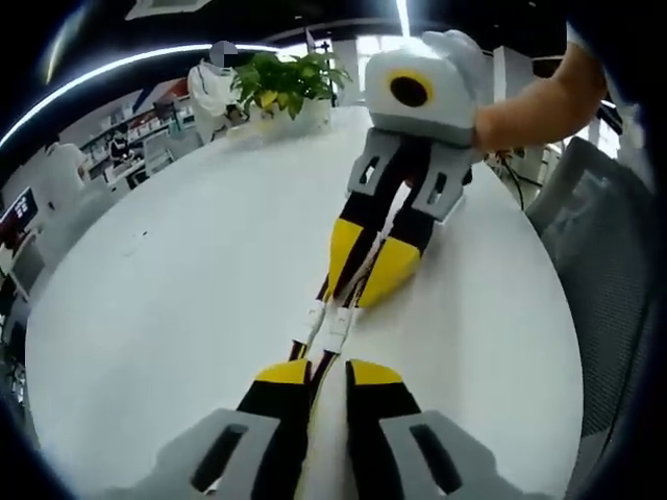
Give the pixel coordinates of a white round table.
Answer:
(156, 281)

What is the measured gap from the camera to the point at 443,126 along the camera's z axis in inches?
4.29

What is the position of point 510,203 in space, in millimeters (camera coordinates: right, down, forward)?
(286, -88, 258)

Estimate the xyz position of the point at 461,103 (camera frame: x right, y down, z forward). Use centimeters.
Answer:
(7.7, -9.2, 8.9)

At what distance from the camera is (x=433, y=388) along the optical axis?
108 millimetres

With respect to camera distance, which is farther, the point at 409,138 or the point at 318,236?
the point at 318,236

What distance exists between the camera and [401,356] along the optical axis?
0.418ft

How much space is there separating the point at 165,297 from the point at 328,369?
181 millimetres

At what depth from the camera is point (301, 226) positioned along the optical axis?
240mm

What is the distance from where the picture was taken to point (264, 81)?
0.47 meters

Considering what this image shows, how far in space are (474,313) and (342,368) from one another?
109mm

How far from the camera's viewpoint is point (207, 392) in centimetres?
11.3

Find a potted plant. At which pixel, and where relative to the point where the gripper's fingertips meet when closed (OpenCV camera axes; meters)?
(281, 81), offset (-0.140, -0.559, 0.345)

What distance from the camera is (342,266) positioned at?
141mm

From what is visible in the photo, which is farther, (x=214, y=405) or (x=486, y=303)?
(x=486, y=303)

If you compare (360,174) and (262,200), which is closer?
(360,174)

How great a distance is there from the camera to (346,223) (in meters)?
0.14

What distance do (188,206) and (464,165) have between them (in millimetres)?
407

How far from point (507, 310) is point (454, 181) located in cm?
11.5
